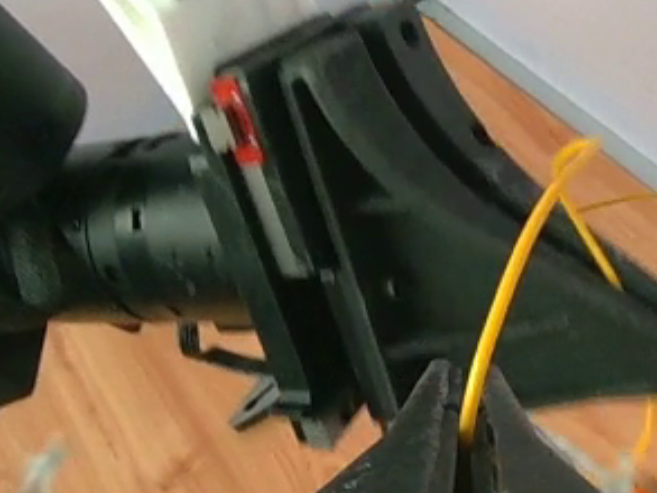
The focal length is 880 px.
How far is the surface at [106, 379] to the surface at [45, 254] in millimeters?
About 503 mm.
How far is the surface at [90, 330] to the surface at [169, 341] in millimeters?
About 78 mm.
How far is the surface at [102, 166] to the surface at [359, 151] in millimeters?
About 86 mm.
